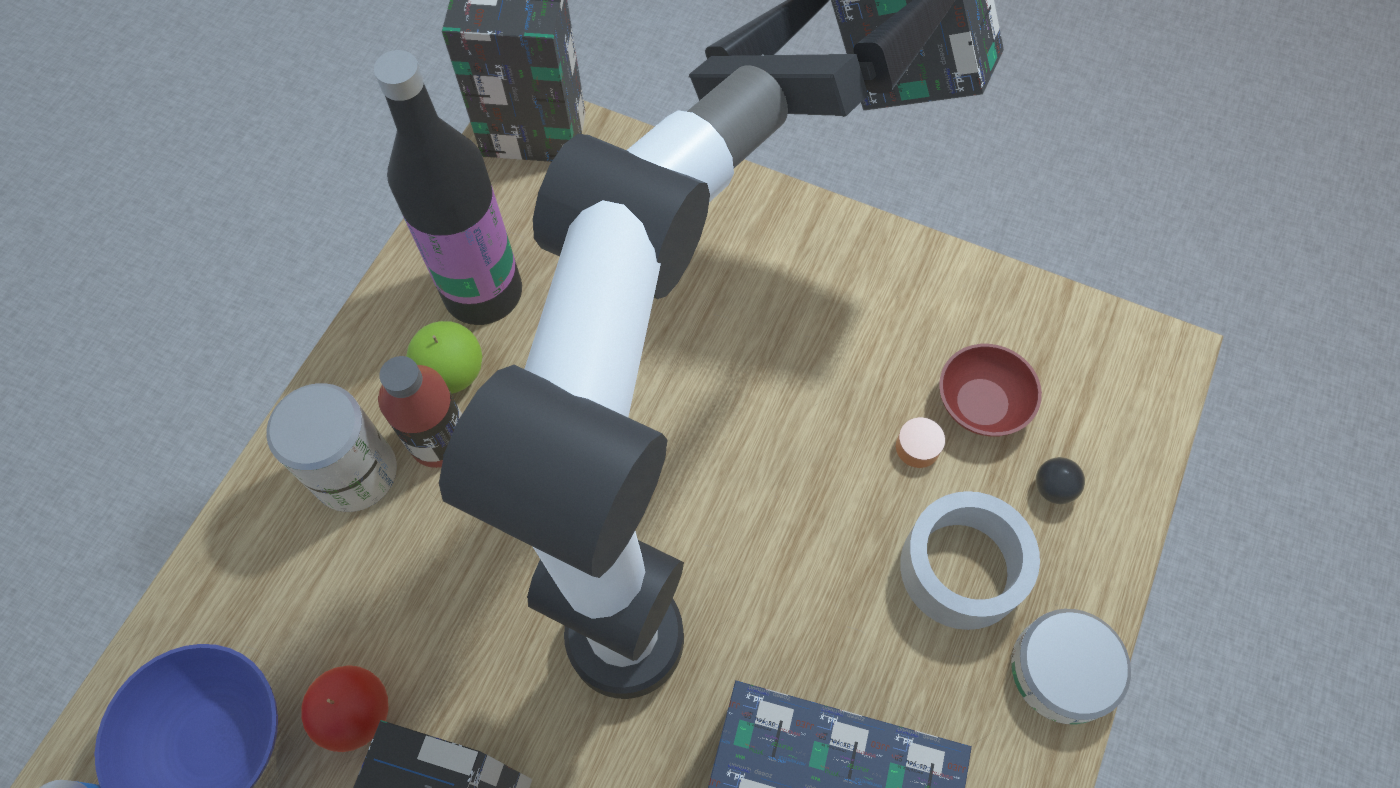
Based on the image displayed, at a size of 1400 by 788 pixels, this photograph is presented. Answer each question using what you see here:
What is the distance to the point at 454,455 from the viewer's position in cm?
45.1

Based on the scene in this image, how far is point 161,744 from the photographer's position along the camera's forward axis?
81.3 centimetres

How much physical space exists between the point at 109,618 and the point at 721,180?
5.288 feet

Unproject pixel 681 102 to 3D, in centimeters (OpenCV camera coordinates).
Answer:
(-3.9, -62.0, 222.0)

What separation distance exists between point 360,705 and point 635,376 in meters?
0.420

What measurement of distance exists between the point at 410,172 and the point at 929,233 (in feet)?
1.627

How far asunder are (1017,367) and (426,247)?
521mm

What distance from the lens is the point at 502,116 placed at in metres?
0.994

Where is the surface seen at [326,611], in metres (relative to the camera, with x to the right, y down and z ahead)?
(-0.309, 0.180, 0.863)

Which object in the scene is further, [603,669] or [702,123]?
[603,669]

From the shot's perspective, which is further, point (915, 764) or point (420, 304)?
point (420, 304)

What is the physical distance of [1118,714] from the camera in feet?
5.540

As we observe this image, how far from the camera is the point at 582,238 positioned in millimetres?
554

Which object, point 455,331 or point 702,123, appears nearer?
point 702,123

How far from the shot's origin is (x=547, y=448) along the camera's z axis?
445 mm

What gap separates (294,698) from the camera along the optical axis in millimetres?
834

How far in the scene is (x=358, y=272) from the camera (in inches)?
80.70
